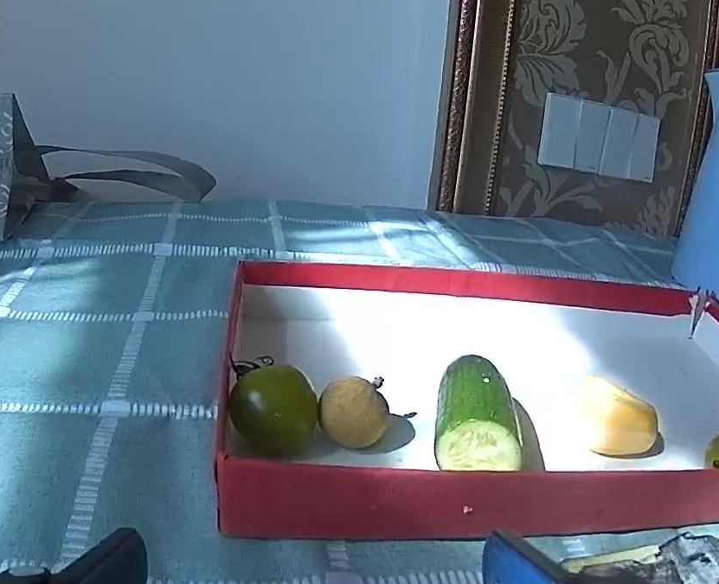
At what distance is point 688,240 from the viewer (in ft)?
1.855

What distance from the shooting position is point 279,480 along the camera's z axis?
0.636 feet

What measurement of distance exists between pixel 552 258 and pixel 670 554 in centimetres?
42.4

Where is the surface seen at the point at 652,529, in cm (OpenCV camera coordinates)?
(12.0, 9.1, 22.8)

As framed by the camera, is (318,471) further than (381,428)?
No

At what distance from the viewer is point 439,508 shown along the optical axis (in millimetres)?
206

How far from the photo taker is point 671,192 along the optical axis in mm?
811

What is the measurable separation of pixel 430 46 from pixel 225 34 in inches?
9.13

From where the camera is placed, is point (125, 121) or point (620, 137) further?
point (620, 137)

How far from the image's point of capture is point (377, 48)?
2.330 feet

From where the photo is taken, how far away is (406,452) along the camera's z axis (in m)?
0.260

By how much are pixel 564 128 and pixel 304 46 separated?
32.2cm

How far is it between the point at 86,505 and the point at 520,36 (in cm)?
68.2

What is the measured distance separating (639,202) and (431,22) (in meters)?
0.361

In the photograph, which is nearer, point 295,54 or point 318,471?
point 318,471

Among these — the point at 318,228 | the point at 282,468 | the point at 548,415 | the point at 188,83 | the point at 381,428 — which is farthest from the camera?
the point at 188,83

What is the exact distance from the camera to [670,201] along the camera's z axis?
0.816 meters

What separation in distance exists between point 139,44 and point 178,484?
599 mm

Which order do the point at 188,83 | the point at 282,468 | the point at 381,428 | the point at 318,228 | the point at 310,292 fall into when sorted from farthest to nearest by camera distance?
1. the point at 188,83
2. the point at 318,228
3. the point at 310,292
4. the point at 381,428
5. the point at 282,468

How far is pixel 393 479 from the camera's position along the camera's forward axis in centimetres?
19.8

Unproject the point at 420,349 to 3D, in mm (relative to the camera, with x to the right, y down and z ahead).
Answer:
(33, 31, 347)

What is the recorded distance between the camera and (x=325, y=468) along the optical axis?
0.194 meters

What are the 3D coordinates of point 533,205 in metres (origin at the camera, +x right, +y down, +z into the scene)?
(0.214, -0.110, 0.775)
